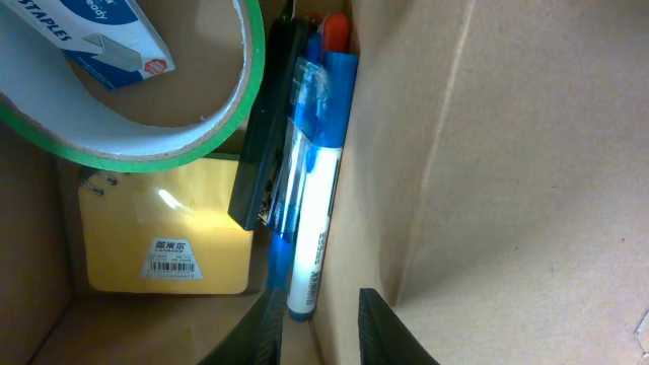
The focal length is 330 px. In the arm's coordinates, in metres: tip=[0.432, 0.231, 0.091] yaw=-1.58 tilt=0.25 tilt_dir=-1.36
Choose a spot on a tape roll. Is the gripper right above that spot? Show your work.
Tape roll: at (51, 110)
Spot straight below the gripper: (289, 207)
Error right in the picture ≈ -0.081 m
Error up in the picture ≈ 0.048 m
Picture right, in the arm's axes = (cos(yaw), sin(yaw)) = (cos(-1.58), sin(-1.58)) = (-0.009, -1.000)
Picture up, in the arm's axes = (-sin(yaw), cos(yaw)) = (1.000, -0.009)
Move = error right × picture right + error up × picture up = -0.081 × (-0.009, -1.000) + 0.048 × (1.000, -0.009) = (0.049, 0.081) m
Target = tip + move = (0.432, 0.231) + (0.049, 0.081) = (0.481, 0.312) m
Length of the move = √(0.049² + 0.081²) = 0.095 m
Lined up (within 0.02 m)? 0.095 ≥ 0.02, so no
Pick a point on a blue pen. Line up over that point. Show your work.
Blue pen: at (341, 62)
Spot straight below the gripper: (289, 207)
Error right in the picture ≈ 0.022 m
Error up in the picture ≈ 0.063 m
Picture right, in the arm's axes = (cos(yaw), sin(yaw)) = (cos(-1.58), sin(-1.58)) = (-0.009, -1.000)
Picture up, in the arm's axes = (-sin(yaw), cos(yaw)) = (1.000, -0.009)
Move = error right × picture right + error up × picture up = 0.022 × (-0.009, -1.000) + 0.063 × (1.000, -0.009) = (0.063, -0.023) m
Target = tip + move = (0.432, 0.231) + (0.063, -0.023) = (0.495, 0.208) m
Length of the move = √(0.063² + (-0.023)²) = 0.067 m
Already lined up (within 0.02 m)? 0.067 ≥ 0.02, so no
